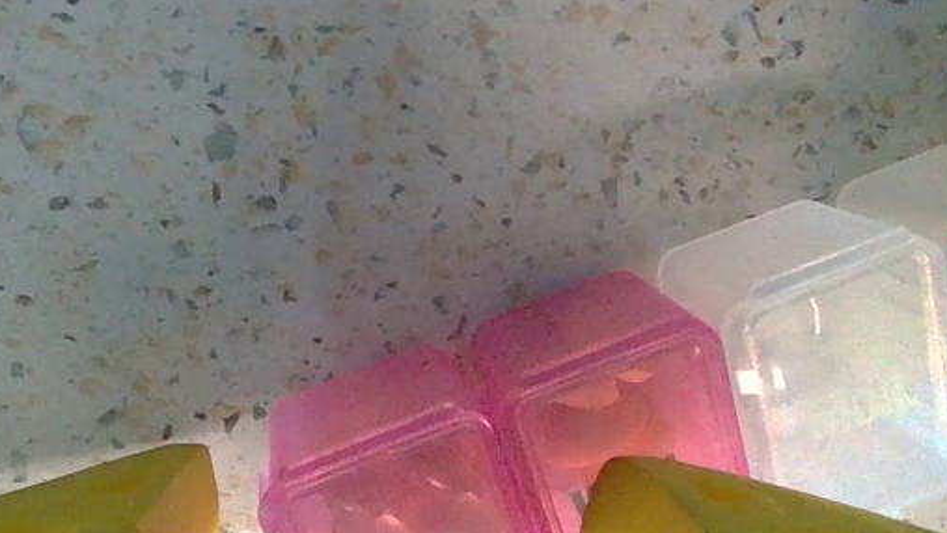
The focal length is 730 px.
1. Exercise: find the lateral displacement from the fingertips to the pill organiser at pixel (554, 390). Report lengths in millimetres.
16 mm to the right, roughly.
